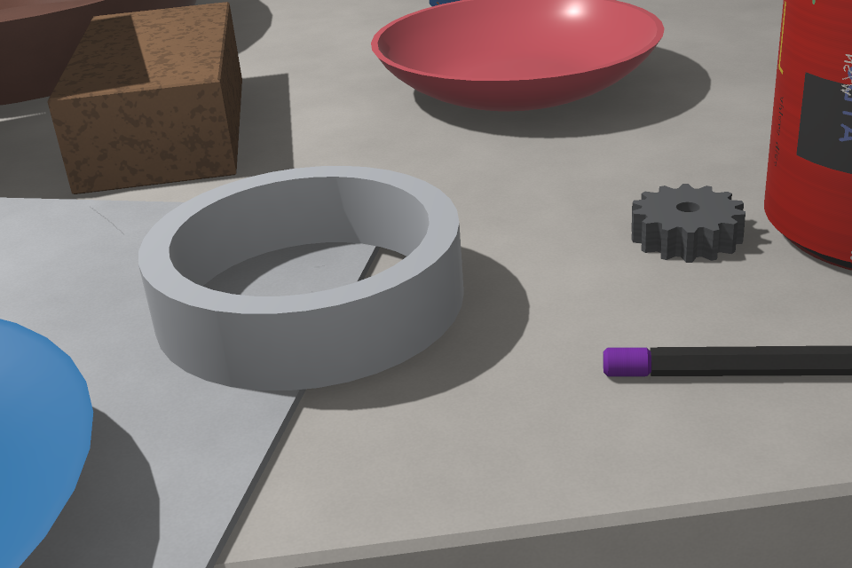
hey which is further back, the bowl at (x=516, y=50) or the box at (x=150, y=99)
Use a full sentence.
Checking the bowl at (x=516, y=50) against the box at (x=150, y=99), the farther from the camera turns out to be the bowl.
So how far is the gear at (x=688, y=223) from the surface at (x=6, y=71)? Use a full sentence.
The real-world distance between the gear at (x=688, y=223) and the surface at (x=6, y=71) is approximately 338 millimeters.
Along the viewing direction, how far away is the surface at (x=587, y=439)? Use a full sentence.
The surface at (x=587, y=439) appears at a camera distance of 255 millimeters.
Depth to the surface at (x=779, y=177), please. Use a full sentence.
The surface at (x=779, y=177) has a depth from the camera of 321 millimeters.
